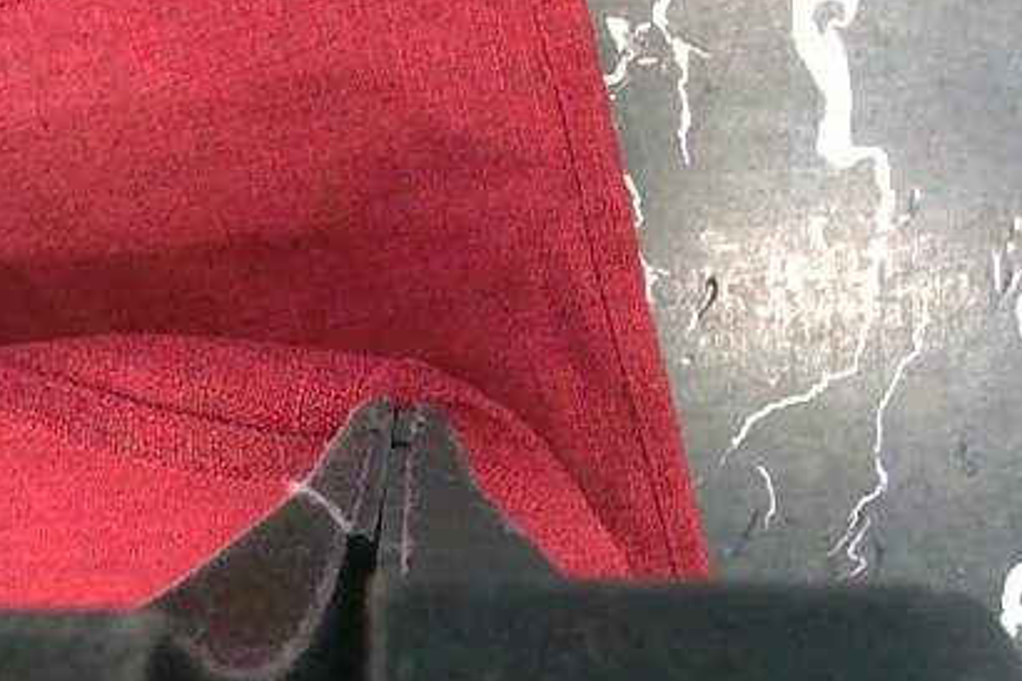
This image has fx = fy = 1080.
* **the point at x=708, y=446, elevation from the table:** 0.0 centimeters
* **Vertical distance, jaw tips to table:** 9.8 centimeters
